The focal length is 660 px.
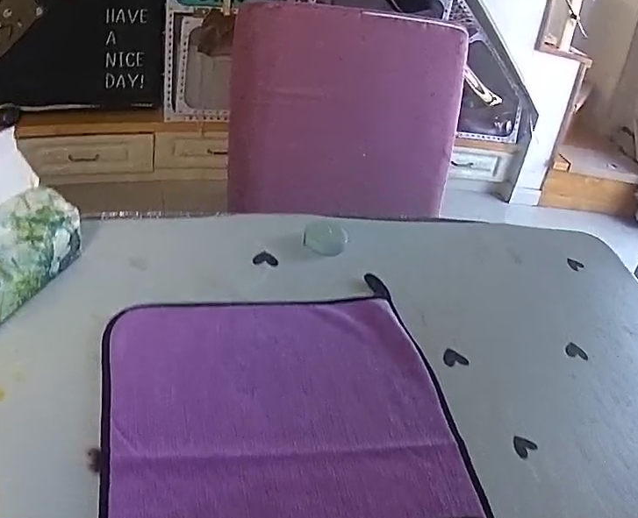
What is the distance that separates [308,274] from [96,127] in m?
1.652

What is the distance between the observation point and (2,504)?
0.396 m

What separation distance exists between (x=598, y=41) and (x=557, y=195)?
84.1 cm

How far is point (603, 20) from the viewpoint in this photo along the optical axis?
2776 millimetres

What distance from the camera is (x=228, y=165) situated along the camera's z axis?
2.077m

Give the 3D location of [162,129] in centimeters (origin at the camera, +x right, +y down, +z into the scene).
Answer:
(-51.3, -45.3, 216.0)

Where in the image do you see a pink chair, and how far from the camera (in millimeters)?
[341,104], 2014 millimeters

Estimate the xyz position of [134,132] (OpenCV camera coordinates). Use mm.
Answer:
(-606, -443, 2139)

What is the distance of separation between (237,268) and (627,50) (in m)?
2.933

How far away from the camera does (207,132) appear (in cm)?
221.0

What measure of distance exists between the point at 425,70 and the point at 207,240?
154.5 centimetres

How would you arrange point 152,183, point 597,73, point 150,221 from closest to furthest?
point 150,221
point 152,183
point 597,73

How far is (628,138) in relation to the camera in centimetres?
298.0

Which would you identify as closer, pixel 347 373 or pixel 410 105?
pixel 347 373

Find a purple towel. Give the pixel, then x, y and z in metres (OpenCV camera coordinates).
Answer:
(280,420), at (-0.030, 0.128, 0.510)

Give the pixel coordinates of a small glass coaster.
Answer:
(324, 236)

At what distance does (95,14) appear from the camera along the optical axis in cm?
194.8

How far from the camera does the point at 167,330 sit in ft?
1.880

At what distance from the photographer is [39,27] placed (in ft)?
6.310

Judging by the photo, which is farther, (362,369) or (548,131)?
(548,131)
